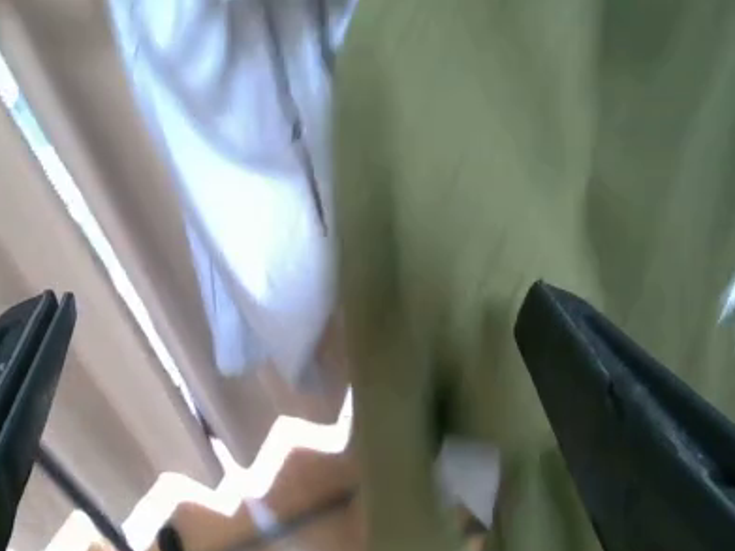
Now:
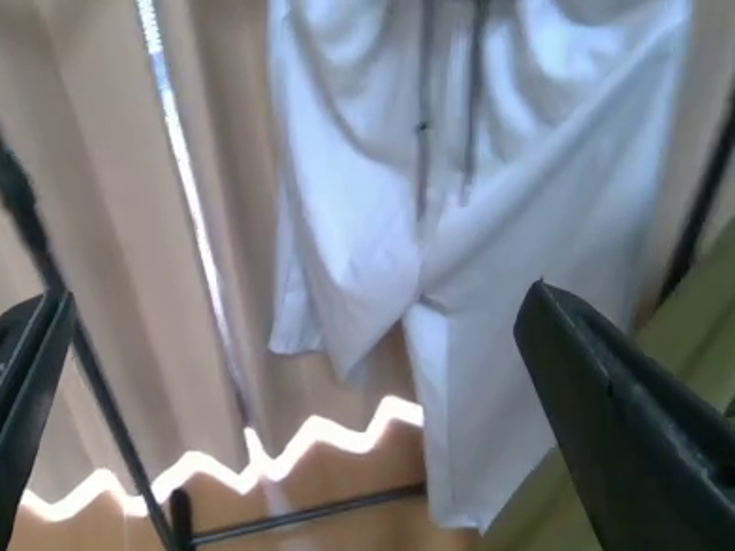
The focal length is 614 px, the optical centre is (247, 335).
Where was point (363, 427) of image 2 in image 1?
[333, 421]
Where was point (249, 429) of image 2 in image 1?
[215, 441]
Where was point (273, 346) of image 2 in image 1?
[221, 370]
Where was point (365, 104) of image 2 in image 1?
[236, 118]
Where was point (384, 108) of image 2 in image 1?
[255, 119]
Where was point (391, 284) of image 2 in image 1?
[310, 289]
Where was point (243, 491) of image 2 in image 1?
[228, 513]
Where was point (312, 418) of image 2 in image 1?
[281, 419]
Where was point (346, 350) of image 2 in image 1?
[289, 358]
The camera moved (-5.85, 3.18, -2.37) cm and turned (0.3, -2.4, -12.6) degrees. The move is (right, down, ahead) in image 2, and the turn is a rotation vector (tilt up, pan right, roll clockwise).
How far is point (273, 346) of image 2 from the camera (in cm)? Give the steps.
In image 1: (221, 370)
Lens distortion: small
Without the rotation = (221, 370) rotated by (-0.3, 2.4, 12.6) degrees = (239, 369)
Disparity in x = 239 − 273 = -34 px
Pixels from centre = 239 − 247 = -8 px
Depth = (focal length × move right − pixels from centre × move ahead) / disparity = (614 × (-5.85) − (-8) × (-2.37)) / (-34) = (-3591.9 − 18.96) / (-34) = -3610.86 / (-34) = 106.2 cm
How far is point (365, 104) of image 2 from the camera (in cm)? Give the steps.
In image 1: (236, 118)
Lens distortion: small
Without the rotation = (236, 118) rotated by (-0.3, 2.4, 12.6) degrees = (309, 127)
Disparity in x = 309 − 365 = -56 px
Pixels from centre = 309 − 247 = 62 px
Depth = (focal length × move right − pixels from centre × move ahead) / disparity = (614 × (-5.85) − 62 × (-2.37)) / (-56) = (-3591.9 − (-146.94)) / (-56) = -3444.96 / (-56) = 61.5 cm
